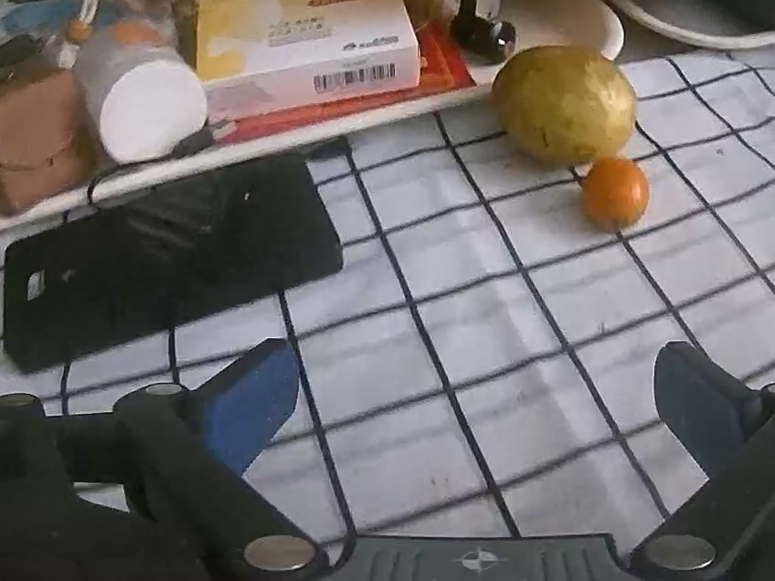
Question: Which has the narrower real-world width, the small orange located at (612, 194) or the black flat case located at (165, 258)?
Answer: the small orange

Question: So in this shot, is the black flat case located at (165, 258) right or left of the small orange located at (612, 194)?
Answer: left

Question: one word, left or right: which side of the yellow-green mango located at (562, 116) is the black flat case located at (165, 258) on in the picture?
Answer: left

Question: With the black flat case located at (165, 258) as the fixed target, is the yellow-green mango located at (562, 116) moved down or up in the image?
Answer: down

